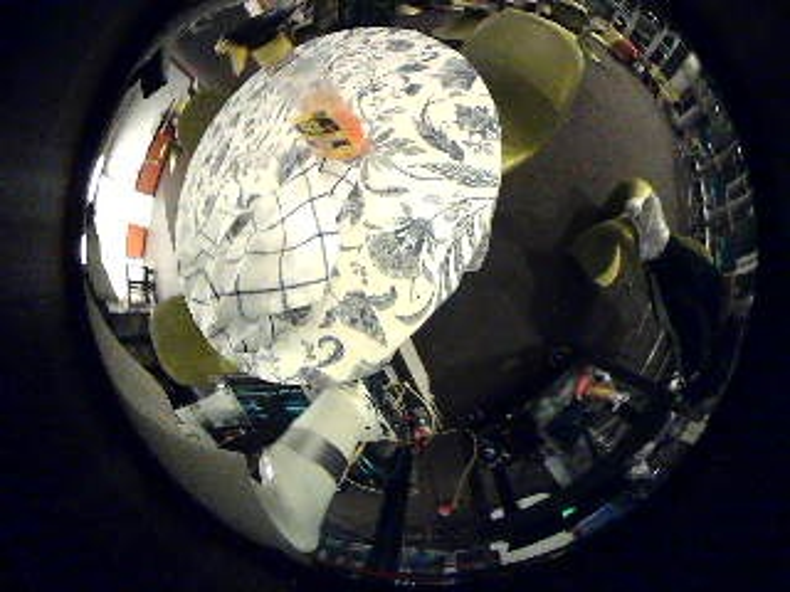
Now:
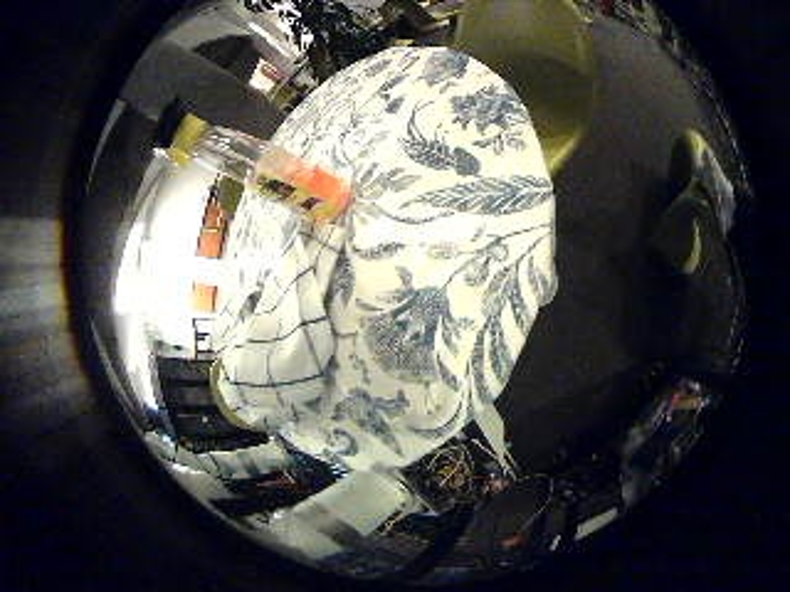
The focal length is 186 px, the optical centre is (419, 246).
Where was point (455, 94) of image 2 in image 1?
[459, 102]
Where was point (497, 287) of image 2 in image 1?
[461, 224]
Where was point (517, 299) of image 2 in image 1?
[471, 232]
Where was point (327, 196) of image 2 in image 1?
[355, 141]
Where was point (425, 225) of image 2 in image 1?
[424, 181]
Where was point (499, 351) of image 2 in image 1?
[459, 258]
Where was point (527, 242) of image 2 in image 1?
[481, 205]
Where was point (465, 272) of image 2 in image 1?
[444, 213]
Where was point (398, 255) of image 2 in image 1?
[403, 196]
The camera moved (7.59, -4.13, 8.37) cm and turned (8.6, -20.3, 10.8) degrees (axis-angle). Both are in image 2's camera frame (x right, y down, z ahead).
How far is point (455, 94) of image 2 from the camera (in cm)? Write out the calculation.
In image 1: (459, 102)
Lens distortion: too large to triangulate
Depth ~ 18.0 cm
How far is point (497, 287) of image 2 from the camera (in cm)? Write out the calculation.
In image 1: (461, 224)
Lens distortion: small
Without the rotation = (461, 224) rotated by (-8.6, 20.3, -10.8) degrees = (535, 235)
Disparity in y = 235 - 287 = -52 px
Pixels from centre = 235 - 246 = -11 px
Depth = (focal length * move down - pixels from centre * move ahead) / disparity = (186 * (-4.13) - (-11) * 8.37) / (-52) = (-768.18 - (-92.07)) / (-52) = -676.11 / (-52) = 13.0 cm
